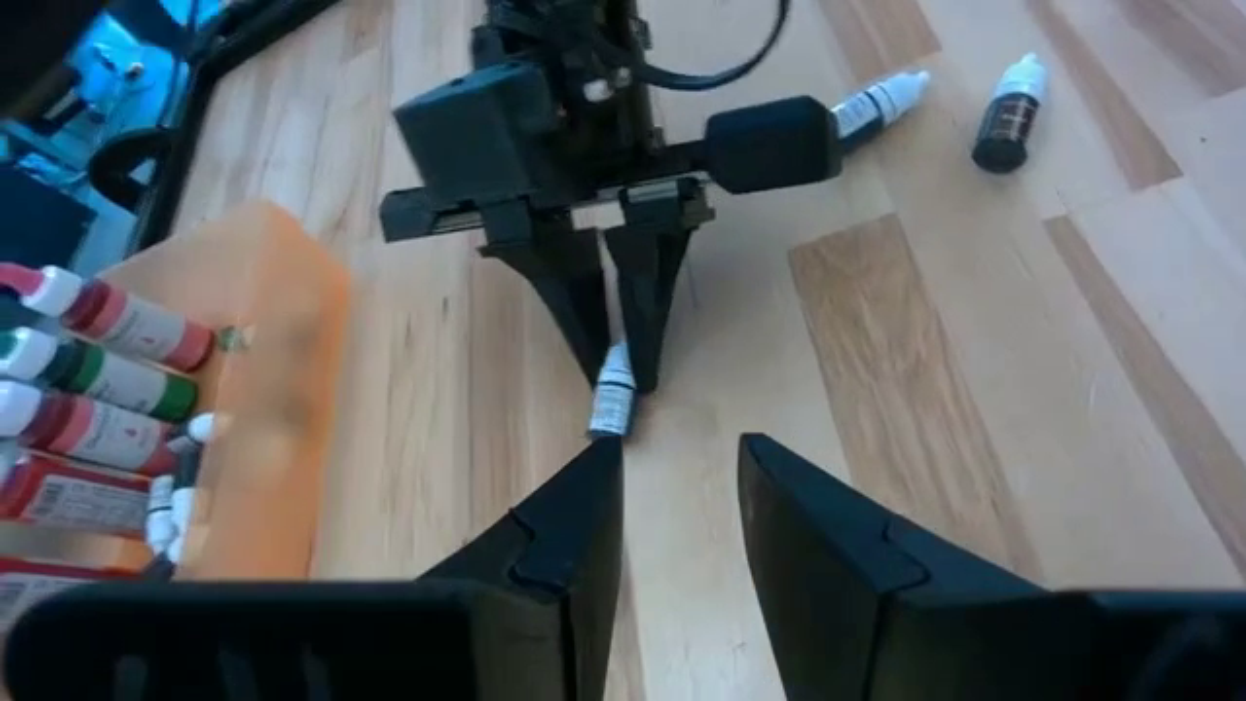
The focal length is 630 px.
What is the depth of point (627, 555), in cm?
24.6
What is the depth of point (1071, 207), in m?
0.226
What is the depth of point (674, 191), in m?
0.220
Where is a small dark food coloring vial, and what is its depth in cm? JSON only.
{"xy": [1001, 152], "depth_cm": 23.4}
